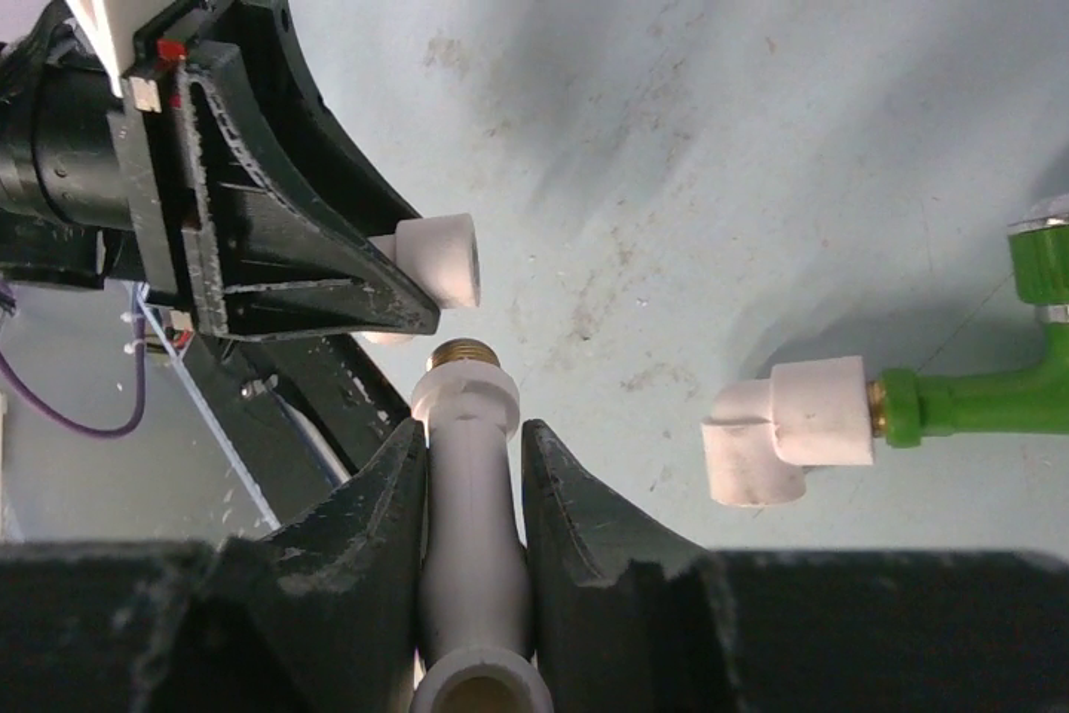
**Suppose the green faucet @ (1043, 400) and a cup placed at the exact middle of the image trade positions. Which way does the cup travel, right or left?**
right

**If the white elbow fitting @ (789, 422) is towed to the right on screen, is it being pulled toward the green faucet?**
yes

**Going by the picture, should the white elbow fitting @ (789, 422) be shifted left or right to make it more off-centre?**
right

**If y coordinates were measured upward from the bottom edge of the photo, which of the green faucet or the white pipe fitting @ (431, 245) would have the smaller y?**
the green faucet

